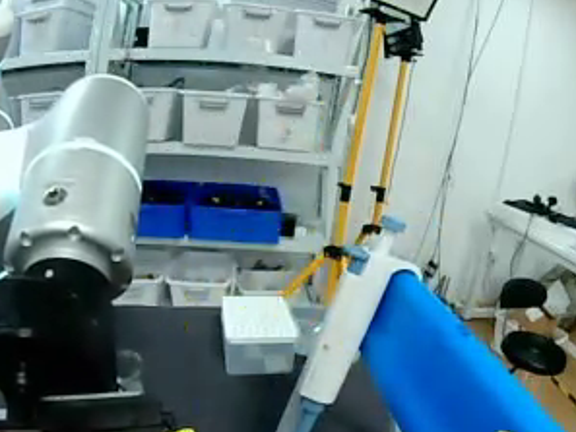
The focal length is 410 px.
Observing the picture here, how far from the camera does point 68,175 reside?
243 mm

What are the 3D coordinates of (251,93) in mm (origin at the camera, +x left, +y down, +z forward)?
(165, -521, 1687)

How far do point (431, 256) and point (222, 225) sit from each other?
4.989 feet

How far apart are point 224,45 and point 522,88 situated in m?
2.004

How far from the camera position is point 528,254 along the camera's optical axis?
2.674m

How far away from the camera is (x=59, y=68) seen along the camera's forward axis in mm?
1972

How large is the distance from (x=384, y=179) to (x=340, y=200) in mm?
402

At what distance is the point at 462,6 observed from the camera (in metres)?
2.228

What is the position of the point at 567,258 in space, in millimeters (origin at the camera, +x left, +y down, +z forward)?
(-1318, 153, 1616)

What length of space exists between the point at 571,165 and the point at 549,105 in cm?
52.7

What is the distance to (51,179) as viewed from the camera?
23.7cm

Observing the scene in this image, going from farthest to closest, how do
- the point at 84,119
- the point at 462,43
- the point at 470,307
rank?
the point at 470,307 > the point at 462,43 > the point at 84,119

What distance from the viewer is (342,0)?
2162mm

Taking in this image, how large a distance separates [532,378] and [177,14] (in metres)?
2.574

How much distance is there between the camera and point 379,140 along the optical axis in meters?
2.354

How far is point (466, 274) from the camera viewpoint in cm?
271.4

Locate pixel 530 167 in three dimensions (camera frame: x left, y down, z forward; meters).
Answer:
(-1.711, -0.418, 2.576)

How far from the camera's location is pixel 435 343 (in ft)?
0.660

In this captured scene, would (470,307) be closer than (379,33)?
No

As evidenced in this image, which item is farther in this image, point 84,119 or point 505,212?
point 505,212

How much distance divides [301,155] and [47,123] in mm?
1545

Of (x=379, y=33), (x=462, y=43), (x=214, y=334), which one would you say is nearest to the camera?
(x=214, y=334)

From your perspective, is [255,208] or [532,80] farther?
[532,80]
